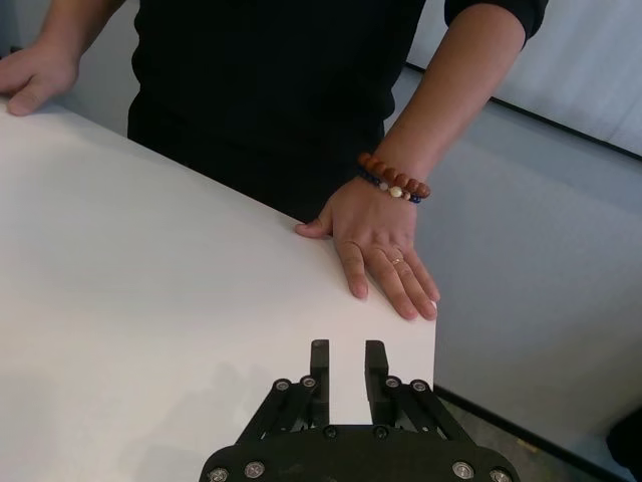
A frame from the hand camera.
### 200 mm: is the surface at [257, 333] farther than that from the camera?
yes

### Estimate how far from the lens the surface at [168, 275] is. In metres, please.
0.305 m

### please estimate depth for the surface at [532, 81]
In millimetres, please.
1026 mm

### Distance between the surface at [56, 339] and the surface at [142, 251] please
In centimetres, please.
10.8 cm

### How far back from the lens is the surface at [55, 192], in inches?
13.7 in

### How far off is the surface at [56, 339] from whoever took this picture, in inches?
8.8 in

